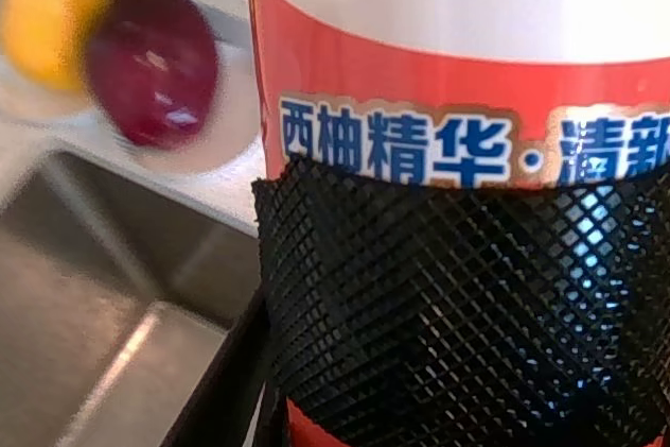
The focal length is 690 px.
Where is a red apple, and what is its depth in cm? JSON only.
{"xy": [151, 61], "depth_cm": 36.7}
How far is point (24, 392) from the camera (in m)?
0.515
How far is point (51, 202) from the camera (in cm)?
46.1
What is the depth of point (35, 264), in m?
0.472
